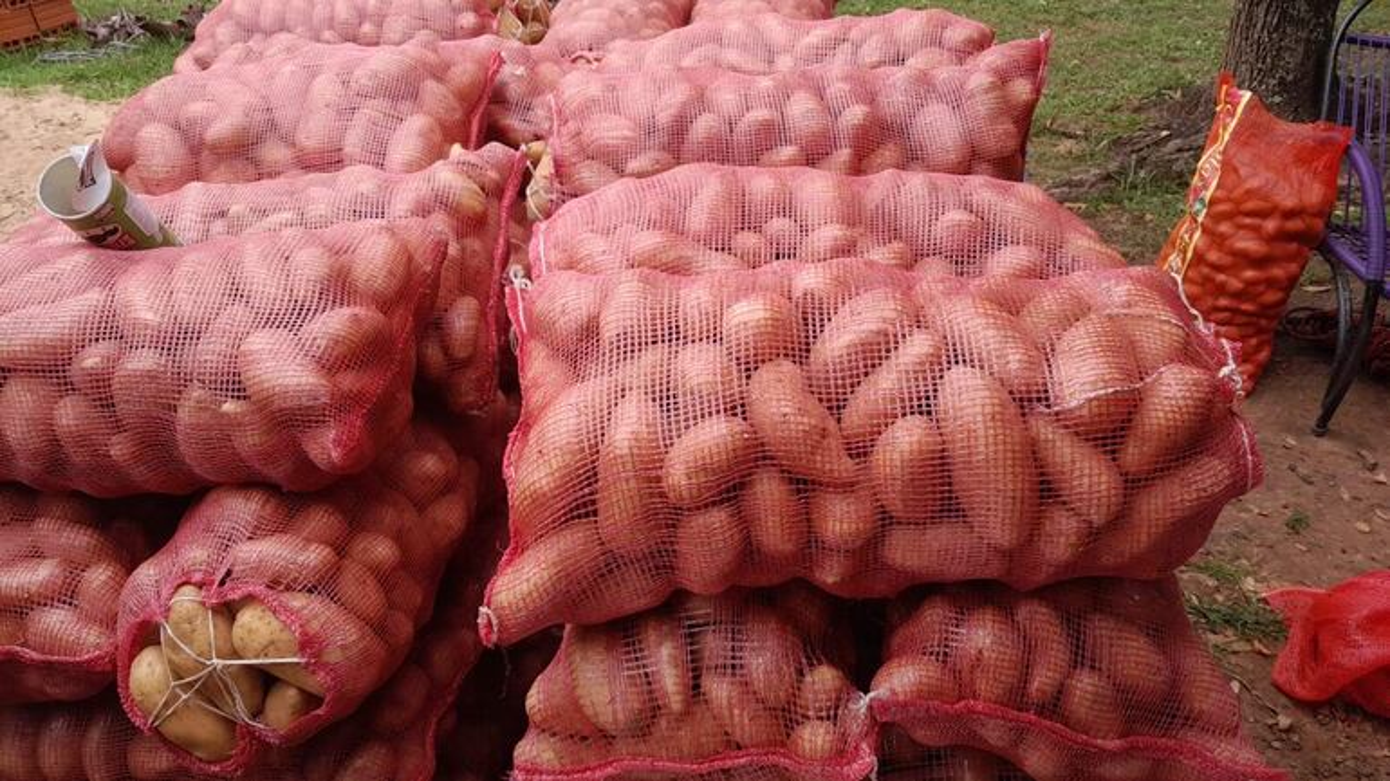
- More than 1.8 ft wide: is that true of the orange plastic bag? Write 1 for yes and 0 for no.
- 0
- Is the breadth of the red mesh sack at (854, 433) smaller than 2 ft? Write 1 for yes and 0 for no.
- 1
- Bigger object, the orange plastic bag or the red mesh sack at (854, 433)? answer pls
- the red mesh sack
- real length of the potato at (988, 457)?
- 0.6 ft
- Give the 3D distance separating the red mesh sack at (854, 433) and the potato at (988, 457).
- 0.4 ft
